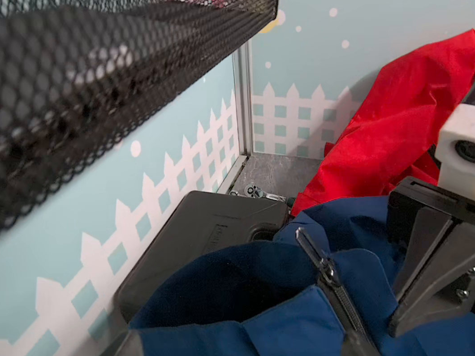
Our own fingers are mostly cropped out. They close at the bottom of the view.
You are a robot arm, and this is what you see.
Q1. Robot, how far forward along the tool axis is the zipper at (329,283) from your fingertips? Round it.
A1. About 3in.

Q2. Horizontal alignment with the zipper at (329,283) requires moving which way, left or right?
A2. Right.

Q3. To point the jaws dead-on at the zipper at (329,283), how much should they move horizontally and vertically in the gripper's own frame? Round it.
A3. 2in right, 2in down.

